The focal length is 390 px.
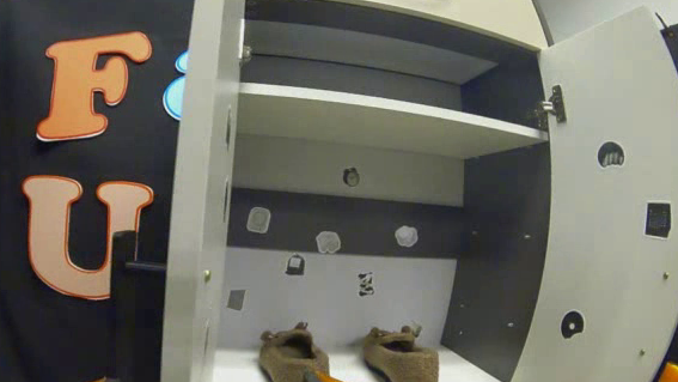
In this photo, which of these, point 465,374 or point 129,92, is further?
point 129,92

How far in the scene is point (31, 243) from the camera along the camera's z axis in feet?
2.157

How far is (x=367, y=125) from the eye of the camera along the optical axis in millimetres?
614

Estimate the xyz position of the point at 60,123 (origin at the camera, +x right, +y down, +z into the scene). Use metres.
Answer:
(-0.639, -0.196, 0.713)

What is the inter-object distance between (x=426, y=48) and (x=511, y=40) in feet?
0.555

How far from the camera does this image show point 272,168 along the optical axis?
2.305 feet

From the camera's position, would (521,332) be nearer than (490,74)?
Yes

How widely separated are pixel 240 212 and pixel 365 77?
40.9 cm

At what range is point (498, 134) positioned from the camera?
0.598 m

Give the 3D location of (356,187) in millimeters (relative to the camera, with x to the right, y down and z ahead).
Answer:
(36, -8, 750)

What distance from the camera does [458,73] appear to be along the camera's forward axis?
779mm

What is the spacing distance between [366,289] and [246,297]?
23.9 cm

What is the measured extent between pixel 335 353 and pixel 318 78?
2.008ft

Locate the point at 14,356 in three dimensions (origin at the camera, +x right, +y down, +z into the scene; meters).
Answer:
(-0.793, 0.498, 0.630)

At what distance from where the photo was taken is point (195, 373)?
0.168 m

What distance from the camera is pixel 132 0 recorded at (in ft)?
2.721

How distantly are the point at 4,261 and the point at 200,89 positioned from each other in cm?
89.5

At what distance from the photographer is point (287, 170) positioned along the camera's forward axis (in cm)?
71.1

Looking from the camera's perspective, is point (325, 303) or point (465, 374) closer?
point (465, 374)

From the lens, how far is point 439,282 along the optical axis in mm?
797

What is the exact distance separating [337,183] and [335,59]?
0.284m
